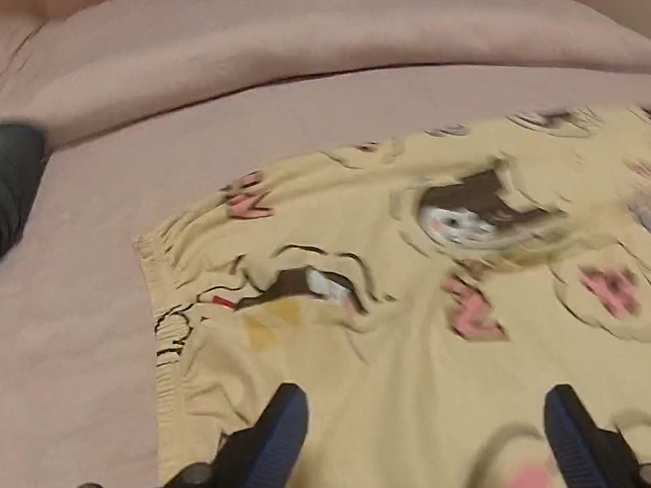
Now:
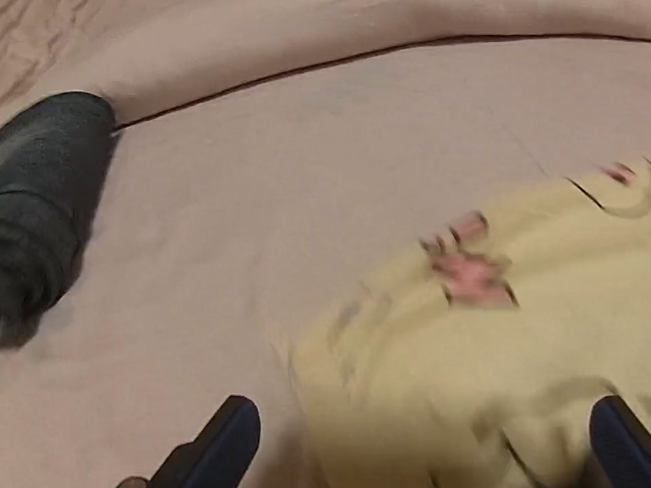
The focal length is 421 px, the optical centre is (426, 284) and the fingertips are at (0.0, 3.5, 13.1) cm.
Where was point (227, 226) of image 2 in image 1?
[115, 201]
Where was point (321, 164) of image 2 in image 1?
[176, 162]
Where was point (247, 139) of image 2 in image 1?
[135, 153]
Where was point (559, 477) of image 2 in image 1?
[272, 286]
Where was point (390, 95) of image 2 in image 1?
[231, 119]
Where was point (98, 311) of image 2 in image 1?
[31, 257]
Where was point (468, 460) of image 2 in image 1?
[222, 283]
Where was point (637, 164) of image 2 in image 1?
[385, 140]
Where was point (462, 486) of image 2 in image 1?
[216, 291]
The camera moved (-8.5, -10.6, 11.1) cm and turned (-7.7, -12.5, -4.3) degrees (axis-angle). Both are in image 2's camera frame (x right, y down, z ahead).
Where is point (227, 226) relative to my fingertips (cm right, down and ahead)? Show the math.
In image 1: (115, 201)
Lens distortion: too large to triangulate
Estimated depth ~ 22.9 cm
Right of the camera ~ -11.9 cm
Down from the camera ~ -3.4 cm
From the fingertips = (right, down, depth) - fingertips = (-11.9, -3.4, 22.9) - (0.0, 3.5, 13.1) = (-11.9, -6.9, 9.8) cm
If I closed now, would that point be between the fingertips? no
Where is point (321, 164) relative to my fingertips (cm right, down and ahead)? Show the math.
In image 1: (176, 162)
Lens distortion: too large to triangulate
Estimated depth ~ 25.8 cm
Right of the camera ~ -6.8 cm
Down from the camera ~ -7.8 cm
From the fingertips = (right, down, depth) - fingertips = (-6.8, -7.8, 25.8) - (0.0, 3.5, 13.1) = (-6.8, -11.3, 12.7) cm
If I closed now, would that point be between the fingertips? no
